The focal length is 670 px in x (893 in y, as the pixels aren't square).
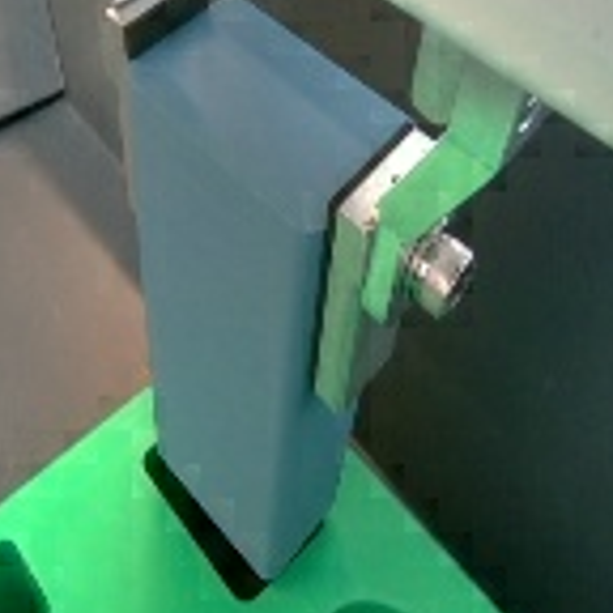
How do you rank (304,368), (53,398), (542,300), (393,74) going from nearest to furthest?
1. (304,368)
2. (542,300)
3. (393,74)
4. (53,398)

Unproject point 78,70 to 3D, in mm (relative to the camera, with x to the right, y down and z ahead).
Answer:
(-135, -105, 390)

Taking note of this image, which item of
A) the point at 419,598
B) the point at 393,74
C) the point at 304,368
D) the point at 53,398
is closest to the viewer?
the point at 304,368

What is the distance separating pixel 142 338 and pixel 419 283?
215 mm

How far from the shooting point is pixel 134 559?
0.188m

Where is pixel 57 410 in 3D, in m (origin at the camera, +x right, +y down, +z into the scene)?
(-0.108, 0.034, 0.276)

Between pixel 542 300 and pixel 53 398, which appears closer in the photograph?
pixel 542 300

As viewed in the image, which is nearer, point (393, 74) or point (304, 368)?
point (304, 368)

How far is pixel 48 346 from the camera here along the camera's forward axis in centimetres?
29.5

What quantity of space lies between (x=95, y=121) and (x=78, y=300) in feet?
0.359

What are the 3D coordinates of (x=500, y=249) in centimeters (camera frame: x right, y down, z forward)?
(6.3, -1.3, 23.0)

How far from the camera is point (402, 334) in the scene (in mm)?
260

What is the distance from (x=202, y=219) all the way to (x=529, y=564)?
16.5 centimetres

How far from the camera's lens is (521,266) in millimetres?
226

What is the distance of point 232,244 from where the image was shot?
12.8cm

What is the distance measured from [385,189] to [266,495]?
70mm

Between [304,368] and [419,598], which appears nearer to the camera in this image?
[304,368]

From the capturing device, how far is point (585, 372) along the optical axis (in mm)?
216

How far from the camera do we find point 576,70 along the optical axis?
0.076 m

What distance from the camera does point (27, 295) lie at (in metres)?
0.312

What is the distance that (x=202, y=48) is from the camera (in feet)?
0.431

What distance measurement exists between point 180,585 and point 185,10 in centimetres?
11.7

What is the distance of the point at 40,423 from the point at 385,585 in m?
0.159
